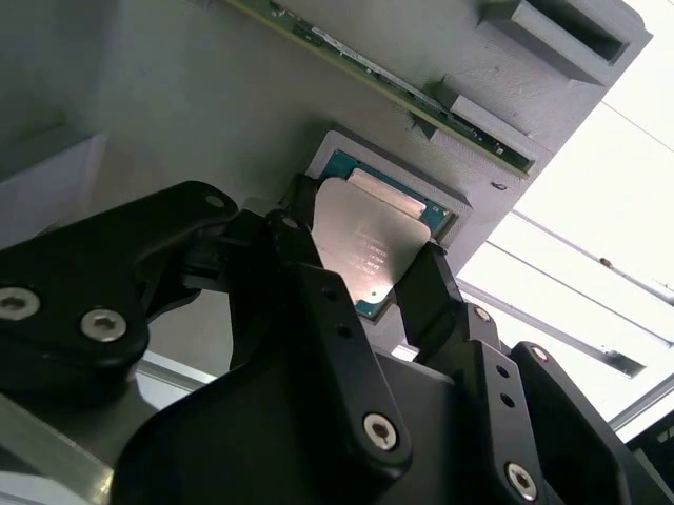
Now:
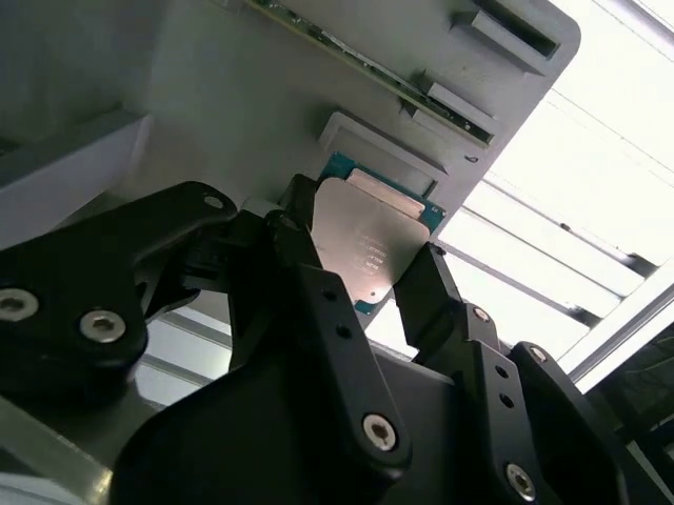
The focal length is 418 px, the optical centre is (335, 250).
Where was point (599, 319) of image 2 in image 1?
[642, 367]
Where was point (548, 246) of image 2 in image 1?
[585, 285]
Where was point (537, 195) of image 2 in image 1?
[576, 226]
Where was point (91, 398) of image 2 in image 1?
on the gripper
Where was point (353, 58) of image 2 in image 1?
[353, 62]
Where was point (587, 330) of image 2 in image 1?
[627, 379]
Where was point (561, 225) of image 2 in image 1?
[601, 260]
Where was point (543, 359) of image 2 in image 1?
on the gripper
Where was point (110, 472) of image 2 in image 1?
on the gripper
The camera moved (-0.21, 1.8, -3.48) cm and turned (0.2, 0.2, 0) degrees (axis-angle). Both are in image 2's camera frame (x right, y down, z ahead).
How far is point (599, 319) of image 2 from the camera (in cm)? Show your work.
Same point in image 1: (642, 367)
Lens distortion: small
Without the rotation = (642, 367) rotated by (-0.2, -0.2, 0) degrees = (640, 368)
Parallax in y = 368 - 319 = 49 px
Pixels from centre = 368 - 250 = 118 px
Depth = (focal length × move down - pixels from centre × move ahead) / parallax = (418 × 1.8 - 118 × (-3.48)) / 49 = (752.4 - (-410.64)) / 49 = 1163.04 / 49 = 23.7 cm
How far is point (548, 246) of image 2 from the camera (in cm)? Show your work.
Same point in image 1: (585, 285)
Lens distortion: small
Without the rotation = (585, 285) rotated by (-0.2, -0.2, 0) degrees = (583, 286)
Parallax in y = 286 - 246 = 40 px
Pixels from centre = 286 - 250 = 36 px
Depth = (focal length × move down - pixels from centre × move ahead) / parallax = (418 × 1.8 - 36 × (-3.48)) / 40 = (752.4 - (-125.28)) / 40 = 877.68 / 40 = 21.9 cm
